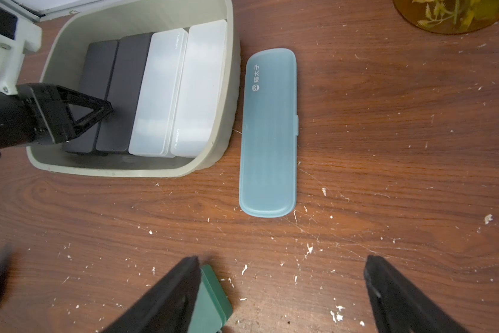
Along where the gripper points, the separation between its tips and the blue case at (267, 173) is 15.5 cm.
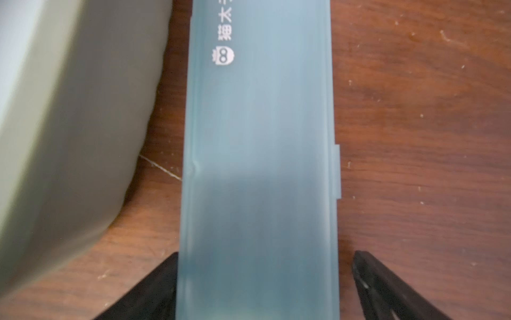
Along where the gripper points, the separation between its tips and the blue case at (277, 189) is 1.1 cm.
